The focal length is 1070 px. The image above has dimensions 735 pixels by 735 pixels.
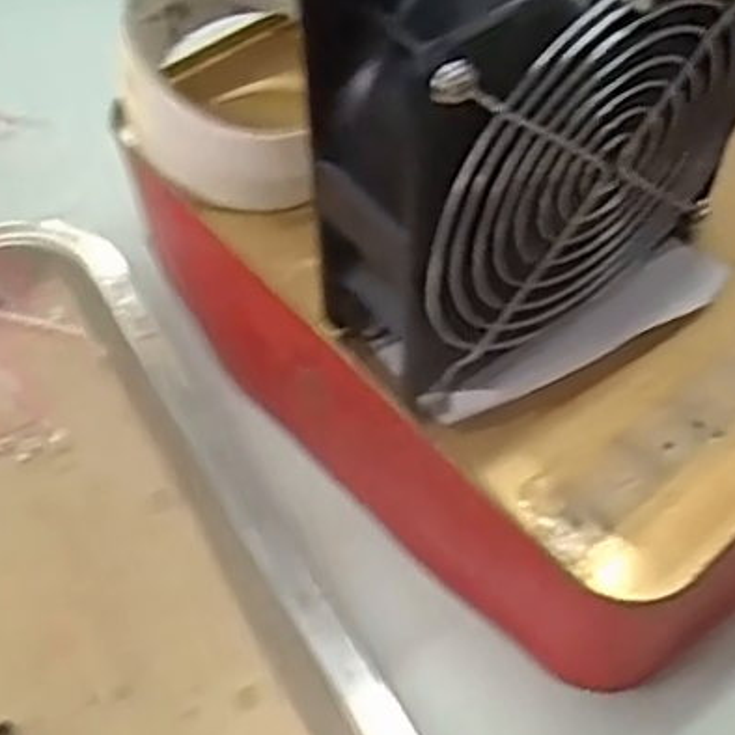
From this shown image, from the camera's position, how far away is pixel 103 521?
34.1cm

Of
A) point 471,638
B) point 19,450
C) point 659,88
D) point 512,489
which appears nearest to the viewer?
point 659,88

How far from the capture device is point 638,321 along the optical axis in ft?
0.983

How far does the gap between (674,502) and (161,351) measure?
0.565ft

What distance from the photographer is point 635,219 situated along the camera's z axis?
0.281 meters

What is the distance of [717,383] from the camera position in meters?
0.288

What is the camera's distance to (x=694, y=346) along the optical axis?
0.975 ft

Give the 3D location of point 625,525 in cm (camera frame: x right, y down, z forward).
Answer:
(6.4, 3.9, 26.4)

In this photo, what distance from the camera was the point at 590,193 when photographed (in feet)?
0.833

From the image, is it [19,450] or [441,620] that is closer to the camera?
[441,620]

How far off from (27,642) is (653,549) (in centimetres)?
17.9

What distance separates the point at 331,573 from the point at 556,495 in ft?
0.247

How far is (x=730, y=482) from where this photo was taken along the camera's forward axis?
0.268 metres

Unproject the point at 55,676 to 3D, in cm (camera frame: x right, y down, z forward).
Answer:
(-8.6, 8.5, 31.2)

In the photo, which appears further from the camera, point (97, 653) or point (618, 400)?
point (97, 653)

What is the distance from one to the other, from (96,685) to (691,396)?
18.3cm

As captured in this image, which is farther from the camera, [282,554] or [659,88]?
[282,554]

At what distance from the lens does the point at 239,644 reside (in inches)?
12.40

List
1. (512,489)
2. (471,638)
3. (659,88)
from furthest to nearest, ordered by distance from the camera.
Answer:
(471,638) → (512,489) → (659,88)

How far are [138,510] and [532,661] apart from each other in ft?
0.423

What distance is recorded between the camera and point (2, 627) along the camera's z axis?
0.321 meters

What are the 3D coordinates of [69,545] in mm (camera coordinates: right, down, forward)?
(-89, 53, 336)

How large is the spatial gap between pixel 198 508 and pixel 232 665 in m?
0.047
